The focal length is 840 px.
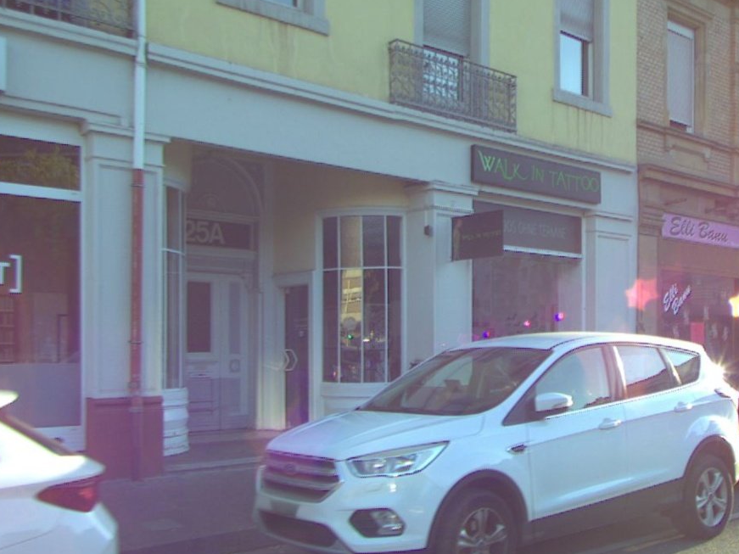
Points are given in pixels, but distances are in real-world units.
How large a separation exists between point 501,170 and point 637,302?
398 cm

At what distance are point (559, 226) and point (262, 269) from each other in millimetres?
4870

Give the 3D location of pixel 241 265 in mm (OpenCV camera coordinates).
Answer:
(-2001, -148, 13325)

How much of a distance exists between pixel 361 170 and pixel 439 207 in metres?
1.21

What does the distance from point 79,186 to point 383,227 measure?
658 cm

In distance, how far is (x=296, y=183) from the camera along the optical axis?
1285 centimetres

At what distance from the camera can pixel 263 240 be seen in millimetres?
13266

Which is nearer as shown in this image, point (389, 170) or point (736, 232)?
point (389, 170)

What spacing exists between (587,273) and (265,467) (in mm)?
9557

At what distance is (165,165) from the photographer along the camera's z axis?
10.0 m

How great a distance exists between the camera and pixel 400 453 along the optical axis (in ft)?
16.9

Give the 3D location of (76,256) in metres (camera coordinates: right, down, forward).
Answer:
(-3.08, -0.19, 9.05)

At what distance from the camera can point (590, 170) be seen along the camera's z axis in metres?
13.9

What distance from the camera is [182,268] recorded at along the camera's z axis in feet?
35.9

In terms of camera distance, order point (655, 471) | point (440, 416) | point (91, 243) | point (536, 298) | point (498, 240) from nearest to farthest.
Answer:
point (440, 416)
point (655, 471)
point (91, 243)
point (498, 240)
point (536, 298)

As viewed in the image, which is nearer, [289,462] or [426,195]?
[289,462]

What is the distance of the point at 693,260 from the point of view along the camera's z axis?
15.7 meters

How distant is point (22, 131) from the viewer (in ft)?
28.6

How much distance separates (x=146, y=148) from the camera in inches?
365

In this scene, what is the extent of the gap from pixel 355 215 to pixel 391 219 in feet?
2.41

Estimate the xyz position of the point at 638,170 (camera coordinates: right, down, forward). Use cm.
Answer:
(473, -179, 1481)

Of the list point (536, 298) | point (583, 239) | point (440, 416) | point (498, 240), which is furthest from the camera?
point (536, 298)

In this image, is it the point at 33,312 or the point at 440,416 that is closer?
the point at 440,416
